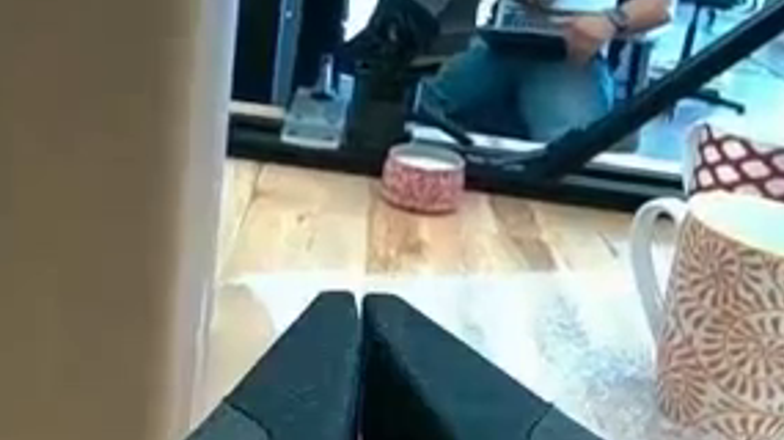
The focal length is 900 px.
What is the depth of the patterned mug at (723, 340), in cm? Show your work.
Physical size ≈ 11.4 cm
Edge pixels: (696, 425), (767, 203)
Size in the image = √((767 - 696)² + (425 - 203)²) = 233 px
Distance = focal length · physical size / size in the image = 900 · 11.4 / 233 = 44.0 cm
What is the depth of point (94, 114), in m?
0.161
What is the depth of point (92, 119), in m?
0.161
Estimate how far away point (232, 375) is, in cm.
43.7
